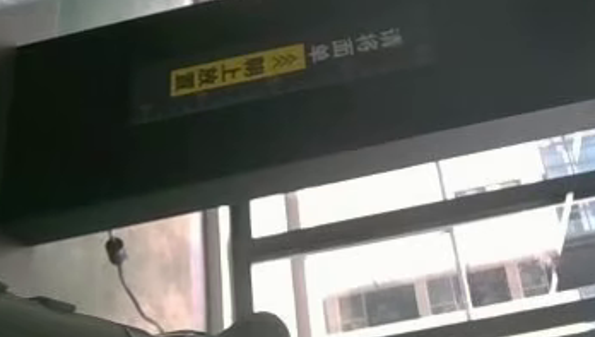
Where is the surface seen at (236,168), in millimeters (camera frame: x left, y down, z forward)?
(35, 0, 449)

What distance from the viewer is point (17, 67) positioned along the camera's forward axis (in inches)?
21.06

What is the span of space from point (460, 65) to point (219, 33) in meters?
0.164

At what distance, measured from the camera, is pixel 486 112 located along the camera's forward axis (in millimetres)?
426

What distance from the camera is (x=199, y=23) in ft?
1.677

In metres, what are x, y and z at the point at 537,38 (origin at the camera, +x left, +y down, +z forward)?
(-0.147, -0.079, 0.440)

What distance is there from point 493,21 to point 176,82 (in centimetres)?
20.7

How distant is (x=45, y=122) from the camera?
50.2 cm

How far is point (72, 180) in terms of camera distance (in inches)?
18.72

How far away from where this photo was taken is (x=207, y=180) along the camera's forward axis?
451mm

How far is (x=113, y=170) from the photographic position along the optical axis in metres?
0.471

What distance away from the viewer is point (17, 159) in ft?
1.624

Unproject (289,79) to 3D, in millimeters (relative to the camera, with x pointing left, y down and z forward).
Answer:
(3, -56, 471)

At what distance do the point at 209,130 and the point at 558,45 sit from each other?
22.0 centimetres

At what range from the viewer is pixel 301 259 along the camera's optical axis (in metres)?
3.221
